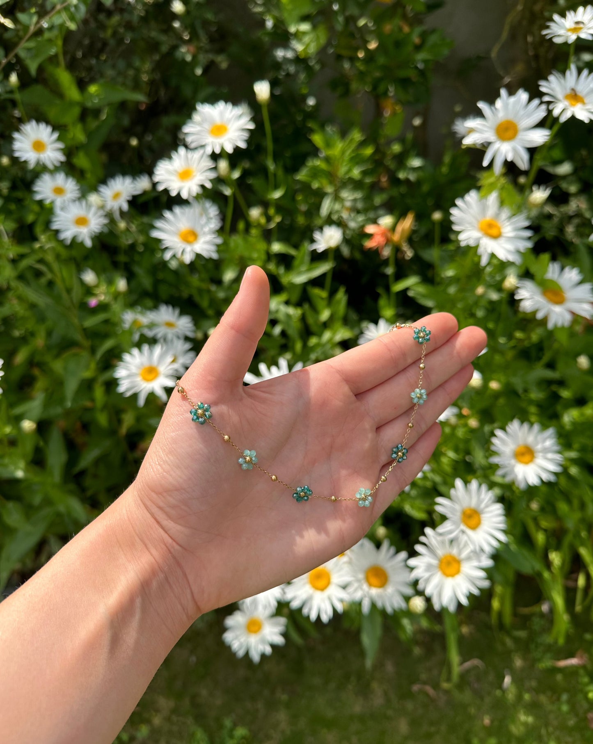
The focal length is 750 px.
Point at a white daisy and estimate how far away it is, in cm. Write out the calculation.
Location: (448, 570)
Endpoints: (414, 547), (479, 592)
Size in the image = √((479 − 414)² + (592 − 547)²) = 79 px
True size ≈ 6.8 cm
Depth = focal length × true size / size in the image = 750 × 6.8 / 79 = 64.6 cm
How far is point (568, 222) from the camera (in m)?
0.836
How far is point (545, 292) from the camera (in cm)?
65.0
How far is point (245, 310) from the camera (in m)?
0.499
